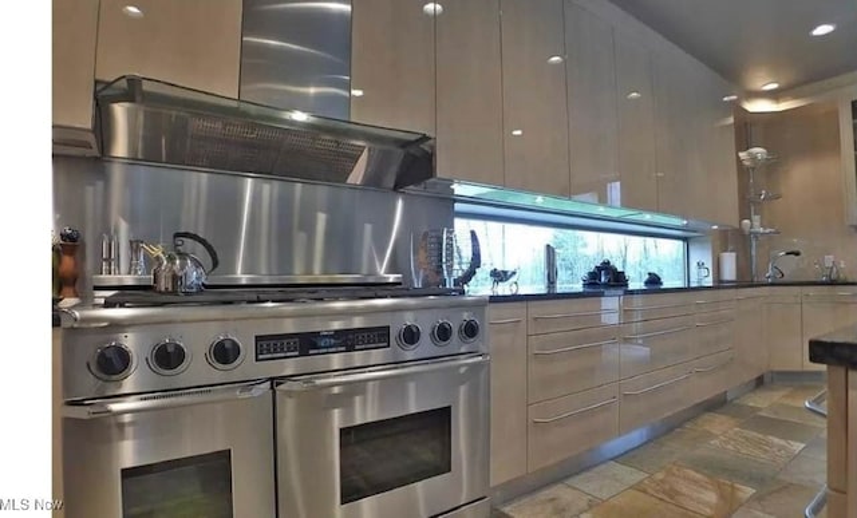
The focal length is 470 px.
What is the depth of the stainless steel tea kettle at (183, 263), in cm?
143.1
